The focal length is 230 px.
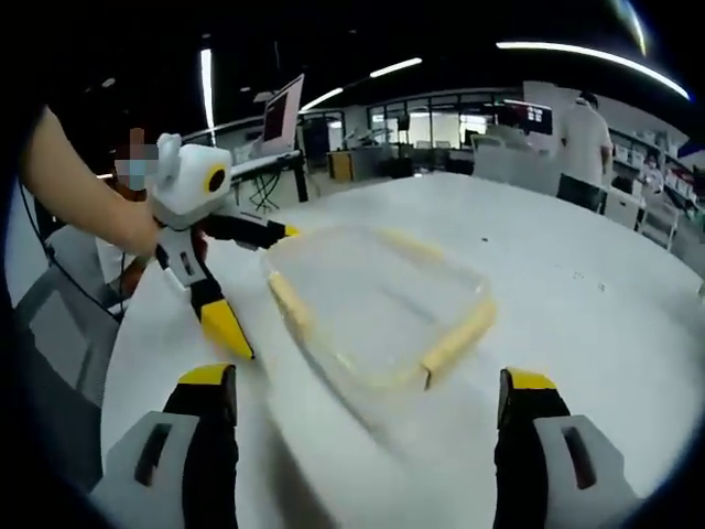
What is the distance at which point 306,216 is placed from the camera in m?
0.53

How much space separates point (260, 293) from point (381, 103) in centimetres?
603.9

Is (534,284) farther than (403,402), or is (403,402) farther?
(534,284)

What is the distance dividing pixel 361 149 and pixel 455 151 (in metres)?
1.86

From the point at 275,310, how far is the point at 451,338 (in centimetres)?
19.6

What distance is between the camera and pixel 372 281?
0.27 m

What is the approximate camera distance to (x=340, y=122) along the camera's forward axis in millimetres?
5028

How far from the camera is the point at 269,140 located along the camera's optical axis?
69.9 centimetres

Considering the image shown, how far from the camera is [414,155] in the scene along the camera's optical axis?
435.5cm

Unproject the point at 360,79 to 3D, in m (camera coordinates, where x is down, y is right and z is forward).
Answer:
(-4.235, -0.010, 3.999)

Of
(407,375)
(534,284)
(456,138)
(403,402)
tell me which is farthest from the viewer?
(456,138)

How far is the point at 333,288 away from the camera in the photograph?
0.27 m

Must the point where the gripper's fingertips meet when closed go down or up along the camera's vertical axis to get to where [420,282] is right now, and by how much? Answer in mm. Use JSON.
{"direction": "up", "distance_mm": 39}

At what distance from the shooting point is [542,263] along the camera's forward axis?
263mm

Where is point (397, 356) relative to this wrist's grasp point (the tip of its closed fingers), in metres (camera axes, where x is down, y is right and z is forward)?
(0.016, 0.018, 0.049)

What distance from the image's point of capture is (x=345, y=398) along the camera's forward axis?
14.8cm

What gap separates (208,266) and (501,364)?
0.45 meters

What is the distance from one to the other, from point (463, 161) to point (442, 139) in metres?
0.90

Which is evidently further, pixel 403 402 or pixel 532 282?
pixel 532 282

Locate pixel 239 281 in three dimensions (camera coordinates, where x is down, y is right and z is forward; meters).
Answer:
(0.019, -0.174, 0.302)

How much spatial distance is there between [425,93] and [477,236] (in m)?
5.59

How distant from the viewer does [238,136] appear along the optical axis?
4.30 metres

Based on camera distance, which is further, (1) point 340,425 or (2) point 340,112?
(2) point 340,112

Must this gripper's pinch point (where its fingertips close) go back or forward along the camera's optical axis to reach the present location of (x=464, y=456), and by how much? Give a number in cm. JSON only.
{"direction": "back", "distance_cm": 3.0}

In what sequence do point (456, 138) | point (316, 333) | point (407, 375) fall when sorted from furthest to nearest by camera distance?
point (456, 138)
point (316, 333)
point (407, 375)

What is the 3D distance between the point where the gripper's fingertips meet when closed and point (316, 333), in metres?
0.04

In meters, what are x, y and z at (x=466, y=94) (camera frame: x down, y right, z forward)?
(-3.809, 2.305, 3.672)
